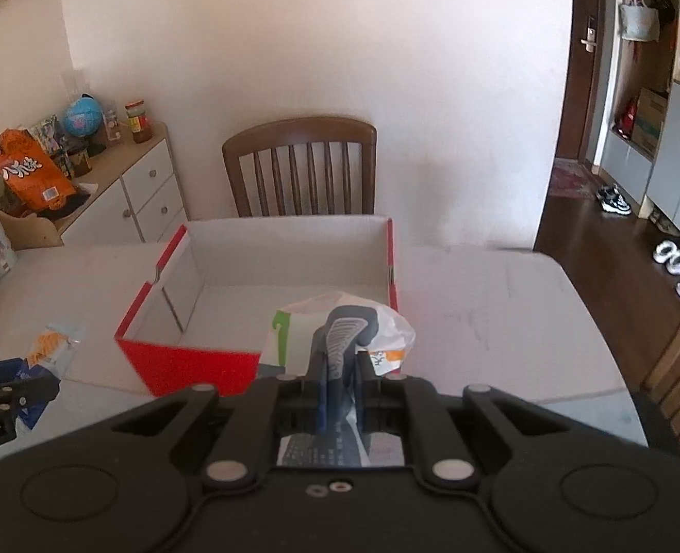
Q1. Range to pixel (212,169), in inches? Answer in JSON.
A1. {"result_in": 48}

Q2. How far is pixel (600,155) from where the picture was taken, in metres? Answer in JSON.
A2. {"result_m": 2.35}

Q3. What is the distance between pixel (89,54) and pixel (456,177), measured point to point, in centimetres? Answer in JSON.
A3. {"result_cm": 133}

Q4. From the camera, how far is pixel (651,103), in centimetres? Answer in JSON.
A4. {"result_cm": 163}

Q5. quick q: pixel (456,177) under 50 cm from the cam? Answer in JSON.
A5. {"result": false}

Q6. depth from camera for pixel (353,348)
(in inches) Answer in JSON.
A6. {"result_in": 6}

